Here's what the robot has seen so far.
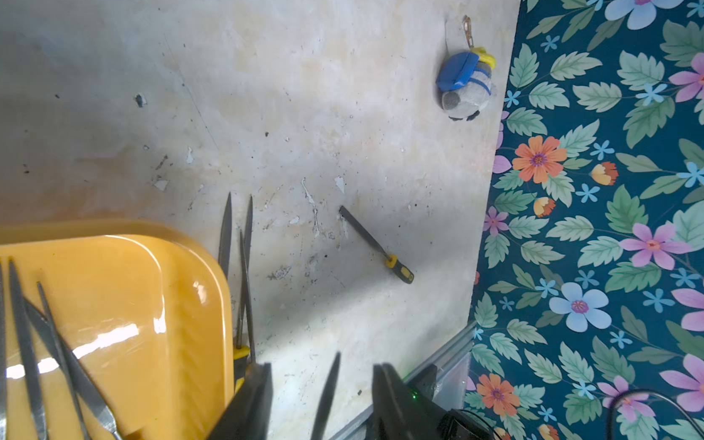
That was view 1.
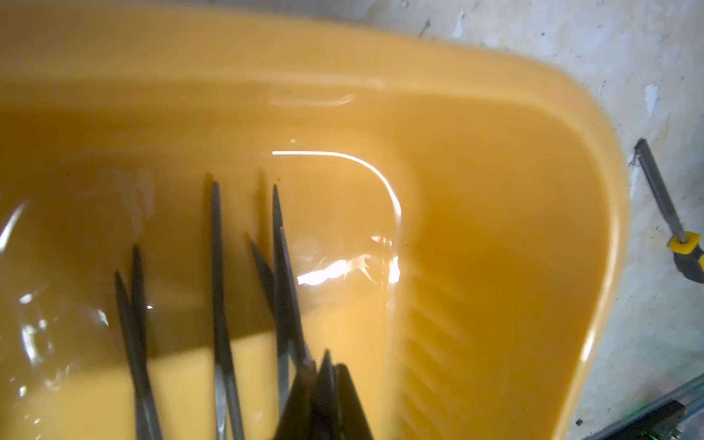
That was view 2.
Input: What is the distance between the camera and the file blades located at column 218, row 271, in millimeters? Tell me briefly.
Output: It's about 94 mm away.
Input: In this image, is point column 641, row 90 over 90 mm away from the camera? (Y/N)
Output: Y
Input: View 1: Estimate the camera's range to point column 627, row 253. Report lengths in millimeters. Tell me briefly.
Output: Point column 627, row 253 sits about 542 mm away.
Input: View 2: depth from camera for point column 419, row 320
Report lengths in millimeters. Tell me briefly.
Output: Maybe 129 mm.
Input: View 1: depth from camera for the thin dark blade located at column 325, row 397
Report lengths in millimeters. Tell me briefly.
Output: Roughly 330 mm from the viewpoint.
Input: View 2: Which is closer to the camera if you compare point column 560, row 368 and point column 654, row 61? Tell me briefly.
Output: The nearer one is point column 560, row 368.
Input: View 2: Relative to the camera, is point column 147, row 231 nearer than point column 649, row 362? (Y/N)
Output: Y
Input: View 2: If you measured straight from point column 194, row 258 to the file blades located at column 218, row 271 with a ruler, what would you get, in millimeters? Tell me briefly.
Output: Roughly 9 mm.
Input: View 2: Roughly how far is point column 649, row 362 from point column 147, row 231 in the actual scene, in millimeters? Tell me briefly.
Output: Around 437 mm, point to point.
